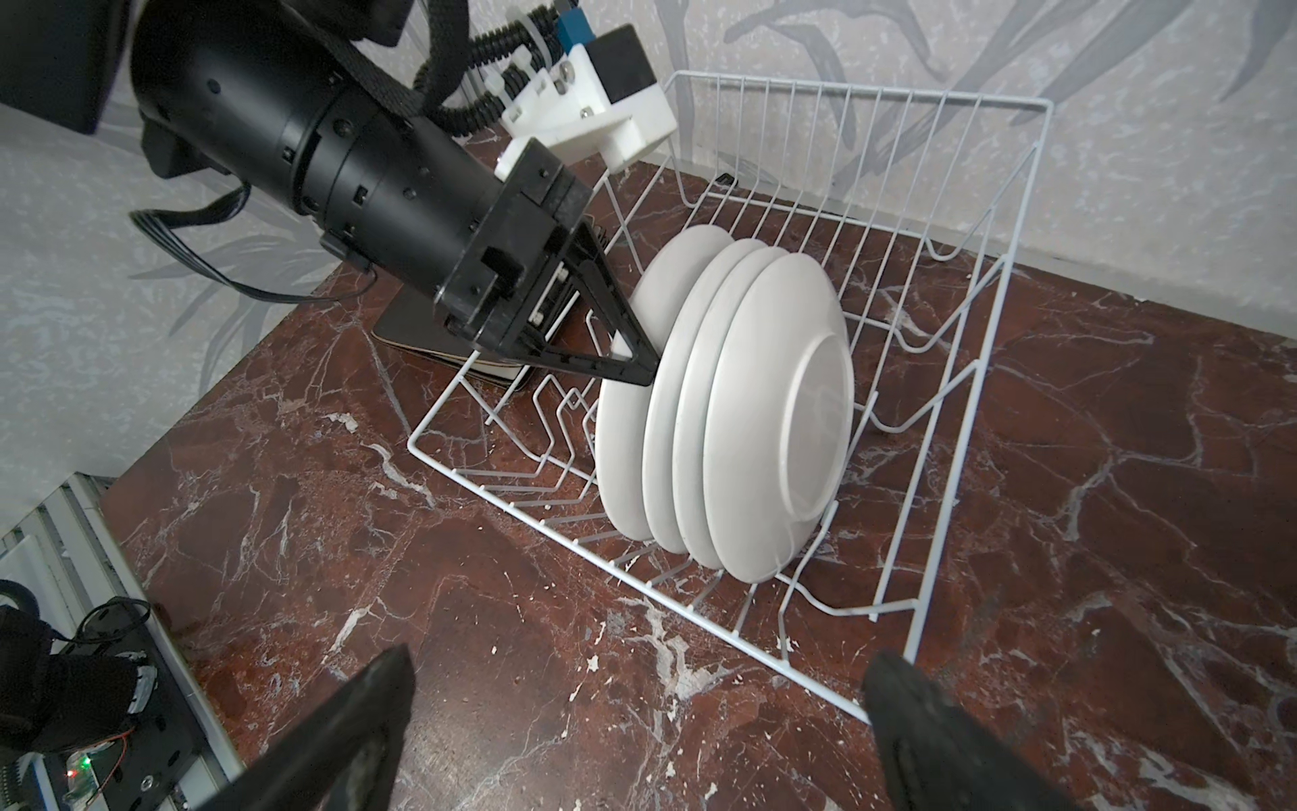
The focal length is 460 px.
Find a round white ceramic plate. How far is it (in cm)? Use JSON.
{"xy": [777, 434], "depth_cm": 23.9}
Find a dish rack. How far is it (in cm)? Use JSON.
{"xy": [880, 178], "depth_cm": 48.9}
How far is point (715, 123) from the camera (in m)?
0.558
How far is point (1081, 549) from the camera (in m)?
0.320
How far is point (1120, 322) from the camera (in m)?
0.386
